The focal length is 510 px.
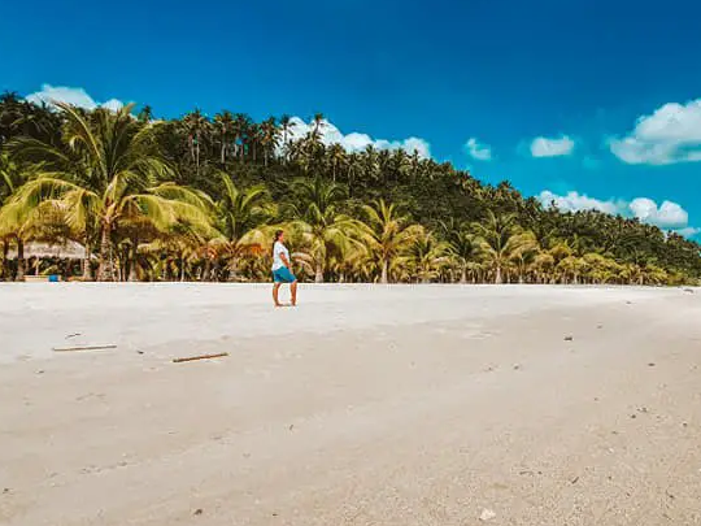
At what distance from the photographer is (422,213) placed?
7706cm

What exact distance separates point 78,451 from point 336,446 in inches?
70.8

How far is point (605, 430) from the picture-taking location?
172 inches

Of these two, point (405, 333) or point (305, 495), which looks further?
point (405, 333)

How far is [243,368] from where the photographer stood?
21.6 feet

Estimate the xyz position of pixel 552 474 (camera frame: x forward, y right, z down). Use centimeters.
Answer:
(347, 147, 153)

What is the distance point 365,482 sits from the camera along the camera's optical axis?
347 cm

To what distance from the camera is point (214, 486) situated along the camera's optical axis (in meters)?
3.51

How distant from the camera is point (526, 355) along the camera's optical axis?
792cm

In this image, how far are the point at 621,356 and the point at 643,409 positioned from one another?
3.47 meters

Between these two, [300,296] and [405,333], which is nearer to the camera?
[405,333]

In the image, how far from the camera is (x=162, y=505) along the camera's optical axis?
3.27m

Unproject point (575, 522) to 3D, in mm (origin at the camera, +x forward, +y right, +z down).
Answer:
(2812, 1332, 1533)

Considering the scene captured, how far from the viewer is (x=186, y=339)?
27.1 feet

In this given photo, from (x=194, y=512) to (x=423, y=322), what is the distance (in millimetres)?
8601

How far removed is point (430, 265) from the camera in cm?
4992

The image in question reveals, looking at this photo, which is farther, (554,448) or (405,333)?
(405,333)

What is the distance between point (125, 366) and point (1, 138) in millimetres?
79204

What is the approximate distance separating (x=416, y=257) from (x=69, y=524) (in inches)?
1775

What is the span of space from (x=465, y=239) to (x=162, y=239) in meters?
33.7

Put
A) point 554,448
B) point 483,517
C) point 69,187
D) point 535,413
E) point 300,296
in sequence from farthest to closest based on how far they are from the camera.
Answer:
1. point 69,187
2. point 300,296
3. point 535,413
4. point 554,448
5. point 483,517

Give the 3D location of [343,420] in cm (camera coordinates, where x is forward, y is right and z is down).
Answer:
(475, -1, 143)

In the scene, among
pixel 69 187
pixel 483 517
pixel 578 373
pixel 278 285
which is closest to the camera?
pixel 483 517
